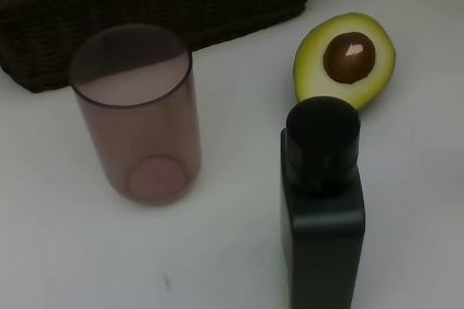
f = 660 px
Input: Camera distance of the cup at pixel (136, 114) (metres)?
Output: 0.347 m
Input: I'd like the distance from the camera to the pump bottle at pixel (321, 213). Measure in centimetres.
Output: 29.4 cm
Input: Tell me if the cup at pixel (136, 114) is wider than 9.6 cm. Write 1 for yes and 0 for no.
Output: 0
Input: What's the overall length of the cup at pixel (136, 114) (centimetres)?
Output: 11.1 cm
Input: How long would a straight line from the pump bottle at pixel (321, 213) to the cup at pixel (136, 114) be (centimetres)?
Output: 11.6 cm
